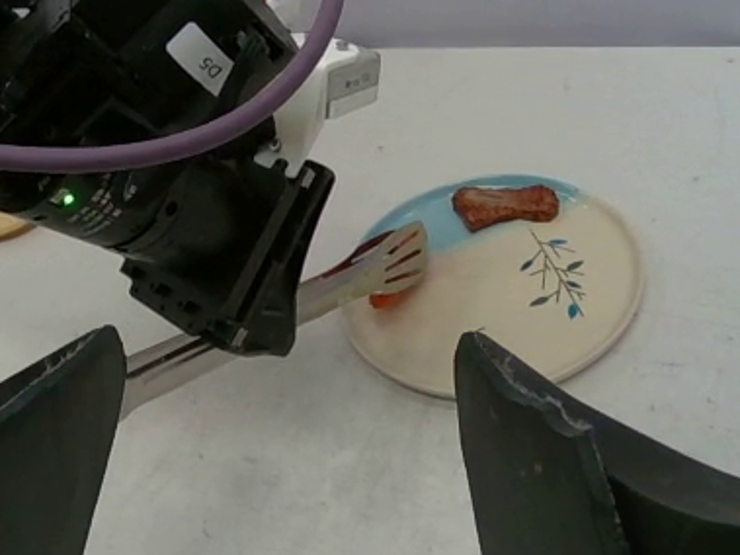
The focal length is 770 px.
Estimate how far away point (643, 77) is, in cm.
65.9
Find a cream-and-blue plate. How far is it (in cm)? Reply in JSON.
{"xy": [573, 323], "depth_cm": 48.8}
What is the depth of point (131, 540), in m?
0.477
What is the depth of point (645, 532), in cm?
6.6
